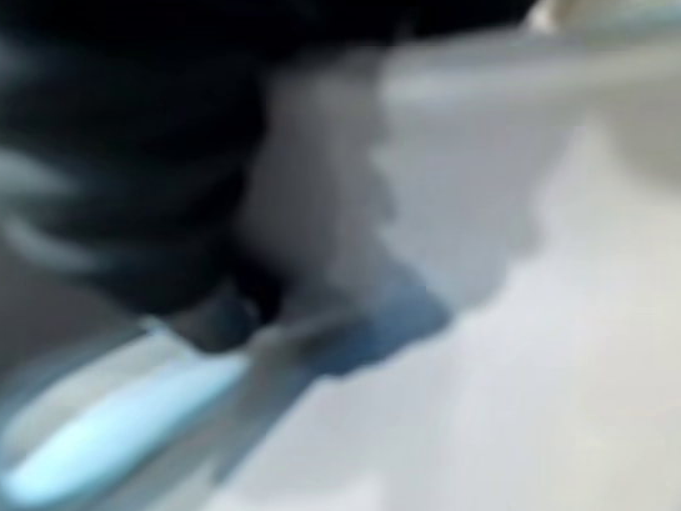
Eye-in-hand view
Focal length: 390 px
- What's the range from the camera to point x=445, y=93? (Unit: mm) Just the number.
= 74
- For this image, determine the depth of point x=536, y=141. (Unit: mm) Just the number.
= 78
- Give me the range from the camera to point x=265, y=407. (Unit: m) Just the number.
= 0.10
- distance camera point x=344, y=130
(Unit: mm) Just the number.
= 80
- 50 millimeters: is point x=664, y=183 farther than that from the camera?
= yes
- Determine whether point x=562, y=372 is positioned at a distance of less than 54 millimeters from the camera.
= no
